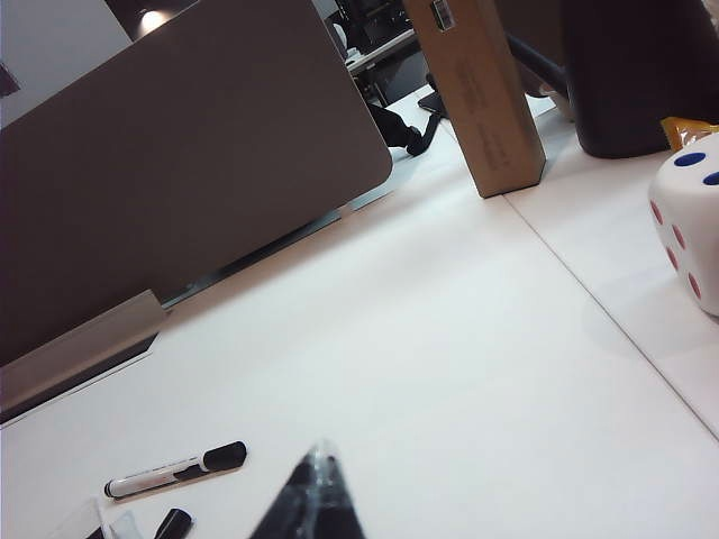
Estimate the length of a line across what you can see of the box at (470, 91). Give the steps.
True span ≈ 8.2 cm
Edges: (445, 102), (517, 73)
Apparent span = √((517 - 445)² + (102 - 73)²) = 78 px
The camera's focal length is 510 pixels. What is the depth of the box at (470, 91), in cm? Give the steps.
Depth = focal length · true span / apparent span = 510 · 8.2 / 78 = 53.6 cm
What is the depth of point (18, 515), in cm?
50.1
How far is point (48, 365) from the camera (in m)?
0.85
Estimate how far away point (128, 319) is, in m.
0.83
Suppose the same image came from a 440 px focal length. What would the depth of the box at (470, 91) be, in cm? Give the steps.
Depth = focal length · true span / apparent span = 440 · 8.2 / 78 = 46.3 cm
